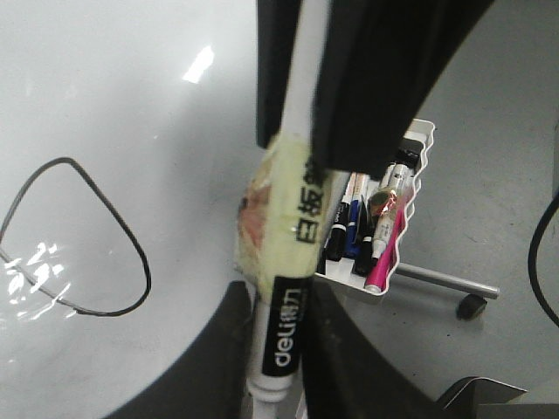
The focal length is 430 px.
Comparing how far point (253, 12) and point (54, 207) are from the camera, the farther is point (253, 12).
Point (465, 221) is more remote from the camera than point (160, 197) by 1047 millimeters.
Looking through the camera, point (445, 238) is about 1220 millimeters away.
